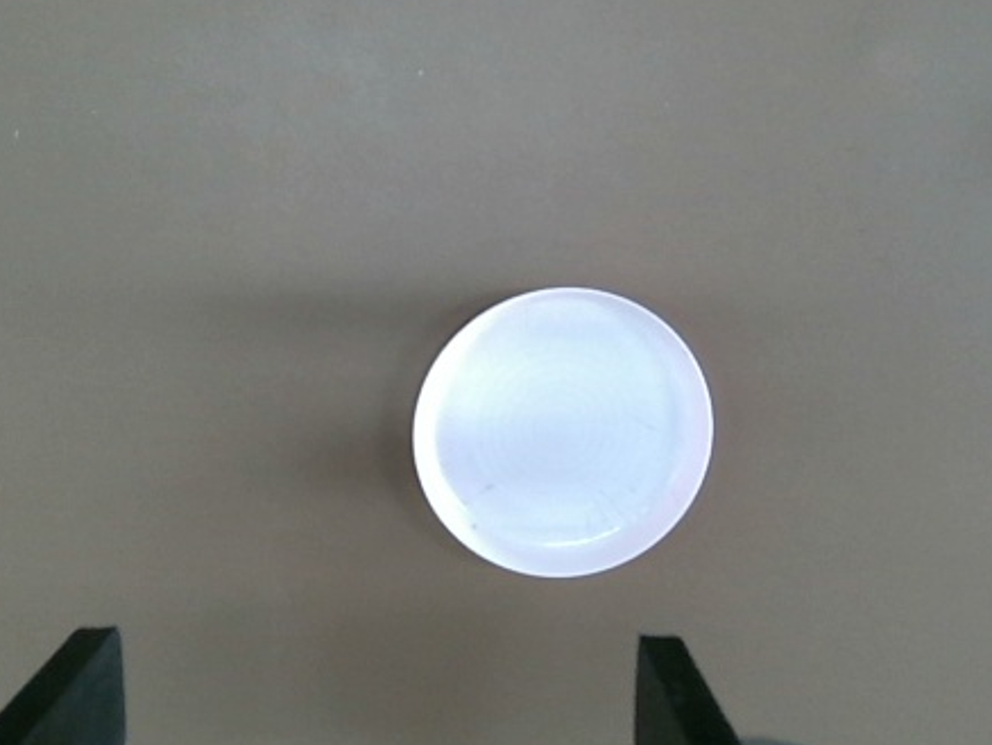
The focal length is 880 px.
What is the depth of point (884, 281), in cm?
54.7
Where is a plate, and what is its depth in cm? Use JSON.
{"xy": [562, 413], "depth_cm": 55.2}
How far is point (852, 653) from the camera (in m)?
0.59
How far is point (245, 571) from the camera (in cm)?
57.0
